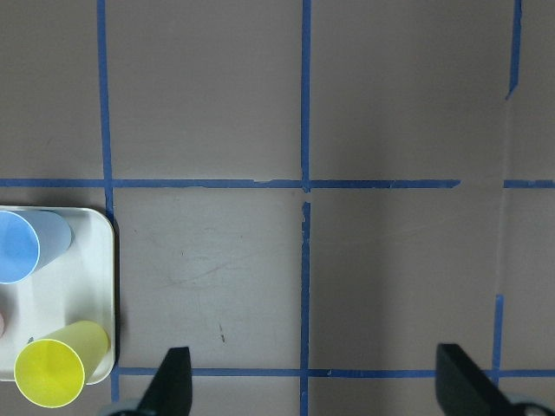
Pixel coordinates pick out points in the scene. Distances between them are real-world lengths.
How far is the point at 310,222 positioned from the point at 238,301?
133mm

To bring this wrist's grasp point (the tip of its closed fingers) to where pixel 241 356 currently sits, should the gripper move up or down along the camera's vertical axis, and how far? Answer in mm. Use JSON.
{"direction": "down", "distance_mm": 129}

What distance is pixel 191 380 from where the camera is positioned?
0.489 ft

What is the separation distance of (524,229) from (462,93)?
18.1cm

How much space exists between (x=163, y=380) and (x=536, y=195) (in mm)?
505

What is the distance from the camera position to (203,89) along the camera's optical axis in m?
0.477

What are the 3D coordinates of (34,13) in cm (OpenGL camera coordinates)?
(-28.9, 23.1, -47.0)

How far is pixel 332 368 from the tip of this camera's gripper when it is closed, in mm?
381

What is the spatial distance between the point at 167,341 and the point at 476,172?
0.433m

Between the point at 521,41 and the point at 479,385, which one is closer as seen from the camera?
the point at 479,385

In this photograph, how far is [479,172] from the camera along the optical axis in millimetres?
482

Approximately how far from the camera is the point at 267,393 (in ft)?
1.681

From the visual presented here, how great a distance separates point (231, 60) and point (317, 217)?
0.700ft

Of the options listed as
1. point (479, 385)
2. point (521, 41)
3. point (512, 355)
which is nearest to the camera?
point (479, 385)

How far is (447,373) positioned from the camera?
0.136 meters

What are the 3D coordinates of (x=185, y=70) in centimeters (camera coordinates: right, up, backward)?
(-11.2, 16.4, -47.4)

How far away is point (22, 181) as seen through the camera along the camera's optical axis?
0.490 metres

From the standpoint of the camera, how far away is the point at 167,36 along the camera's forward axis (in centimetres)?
47.1

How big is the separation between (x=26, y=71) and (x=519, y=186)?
60.5cm

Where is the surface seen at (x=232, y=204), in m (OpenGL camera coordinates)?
(-0.057, 0.007, -0.490)

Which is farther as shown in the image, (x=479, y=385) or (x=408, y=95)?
(x=408, y=95)

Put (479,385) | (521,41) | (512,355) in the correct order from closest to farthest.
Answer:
(479,385), (521,41), (512,355)

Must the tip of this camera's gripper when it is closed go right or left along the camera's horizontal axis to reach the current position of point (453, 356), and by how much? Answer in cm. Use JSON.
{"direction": "right", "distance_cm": 4.5}

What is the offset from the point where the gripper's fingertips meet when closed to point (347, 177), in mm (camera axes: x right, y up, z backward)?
(69, 97, -324)

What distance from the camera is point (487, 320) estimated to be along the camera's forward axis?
500 millimetres

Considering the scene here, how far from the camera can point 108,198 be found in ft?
1.611
